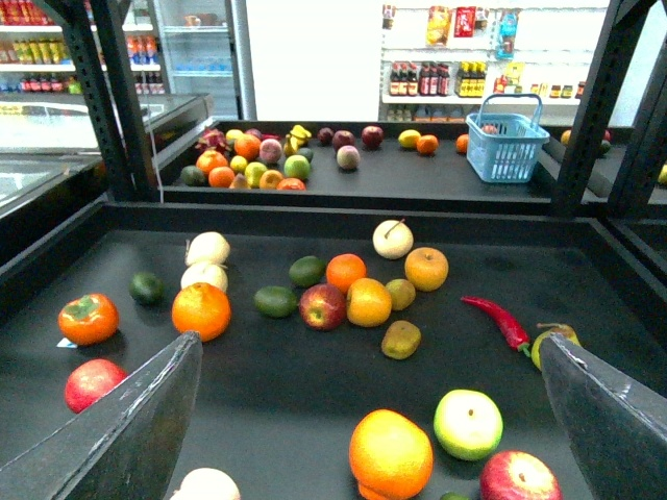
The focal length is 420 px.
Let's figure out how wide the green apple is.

3.3 in

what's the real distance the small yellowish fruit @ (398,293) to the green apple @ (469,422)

12.2 in

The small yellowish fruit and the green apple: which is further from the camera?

the small yellowish fruit

